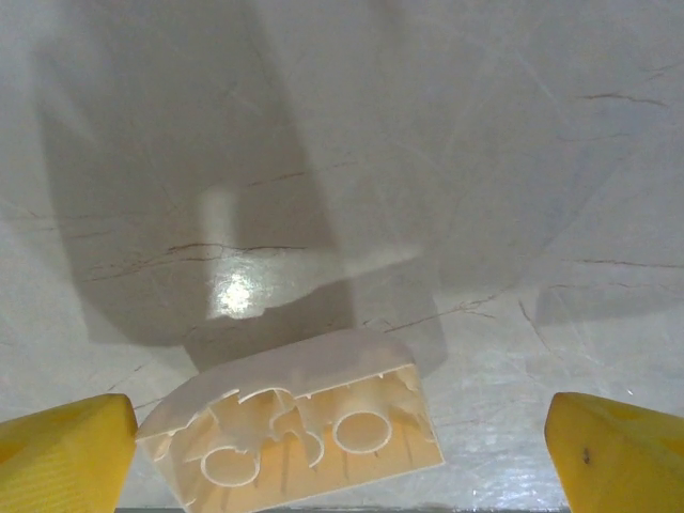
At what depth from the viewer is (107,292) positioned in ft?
0.335

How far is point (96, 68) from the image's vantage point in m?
0.082

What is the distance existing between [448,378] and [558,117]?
0.072m

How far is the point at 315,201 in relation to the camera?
9.5 centimetres

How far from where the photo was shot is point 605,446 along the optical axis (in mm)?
74

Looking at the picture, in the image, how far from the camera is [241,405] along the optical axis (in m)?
0.101

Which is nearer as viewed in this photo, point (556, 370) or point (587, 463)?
point (587, 463)

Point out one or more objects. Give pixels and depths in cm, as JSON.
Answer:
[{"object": "tabletop", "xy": [449, 192], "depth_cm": 9.5}]

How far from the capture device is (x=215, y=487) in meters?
0.106

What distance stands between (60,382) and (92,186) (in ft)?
0.189

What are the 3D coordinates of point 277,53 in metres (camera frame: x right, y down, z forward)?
(-0.012, -0.040, 0.082)

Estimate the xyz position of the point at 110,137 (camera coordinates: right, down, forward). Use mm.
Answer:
(-47, -25, 87)

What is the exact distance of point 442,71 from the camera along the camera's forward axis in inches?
3.33

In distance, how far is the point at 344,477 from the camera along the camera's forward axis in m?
0.102

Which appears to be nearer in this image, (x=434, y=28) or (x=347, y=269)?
(x=434, y=28)

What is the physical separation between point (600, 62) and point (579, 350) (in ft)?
0.240

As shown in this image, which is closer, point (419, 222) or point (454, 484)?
point (419, 222)

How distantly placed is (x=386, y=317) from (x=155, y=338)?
0.196ft
